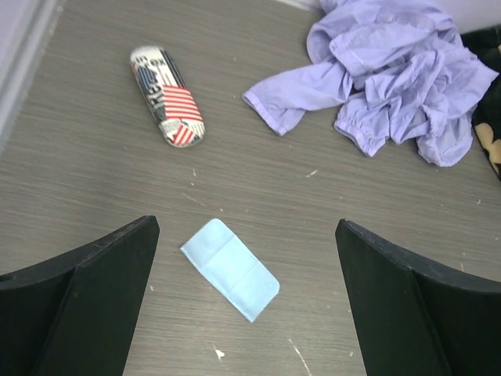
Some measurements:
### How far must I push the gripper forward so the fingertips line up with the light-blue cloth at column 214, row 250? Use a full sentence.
Along the tool axis, the light-blue cloth at column 214, row 250 sits beyond the tool tip by 12.0 centimeters.

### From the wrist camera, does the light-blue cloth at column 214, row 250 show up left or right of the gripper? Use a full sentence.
The light-blue cloth at column 214, row 250 lies to the gripper's left.

